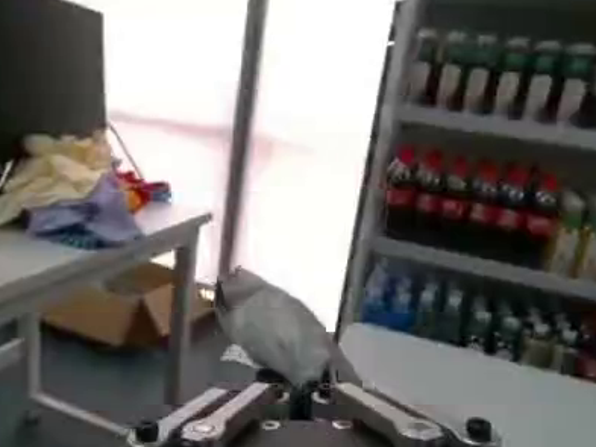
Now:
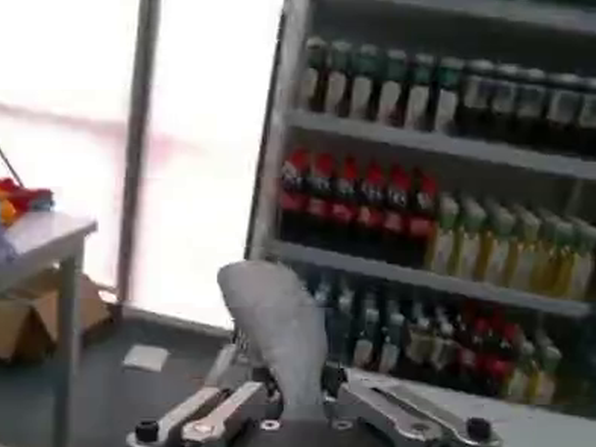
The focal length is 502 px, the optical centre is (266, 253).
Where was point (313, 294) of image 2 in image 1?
[417, 294]
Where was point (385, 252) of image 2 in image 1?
[500, 251]
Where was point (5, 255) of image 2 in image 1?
[133, 235]
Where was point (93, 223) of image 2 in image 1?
[208, 213]
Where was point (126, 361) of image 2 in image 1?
[226, 355]
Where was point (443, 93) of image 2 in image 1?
[569, 81]
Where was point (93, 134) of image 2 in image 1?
[200, 138]
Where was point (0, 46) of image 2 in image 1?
[121, 58]
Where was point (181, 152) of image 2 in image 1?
[284, 152]
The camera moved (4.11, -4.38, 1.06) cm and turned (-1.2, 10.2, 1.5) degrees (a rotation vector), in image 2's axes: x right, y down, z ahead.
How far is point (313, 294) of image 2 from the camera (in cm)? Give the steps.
In image 1: (417, 294)
Lens distortion: small
With the camera's turn undone = (417, 294) rotated by (1.2, -10.2, -1.5) degrees = (324, 279)
Disparity in y = 279 − 294 = -15 px
Pixels from centre = 279 − 253 = 26 px
Depth = (focal length × move down − pixels from centre × move ahead) / disparity = (502 × (-4.38) − 26 × 1.06) / (-15) = (-2198.76 − 27.56) / (-15) = -2226.32 / (-15) = 148.4 cm
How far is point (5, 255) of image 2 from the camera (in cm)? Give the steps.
In image 1: (133, 235)
Lens distortion: small
With the camera's turn undone = (133, 235) rotated by (1.2, -10.2, -1.5) degrees = (31, 228)
Disparity in y = 228 − 255 = -27 px
Pixels from centre = 228 − 253 = -25 px
Depth = (focal length × move down − pixels from centre × move ahead) / disparity = (502 × (-4.38) − (-25) × 1.06) / (-27) = (-2198.76 − (-26.5)) / (-27) = -2172.26 / (-27) = 80.5 cm
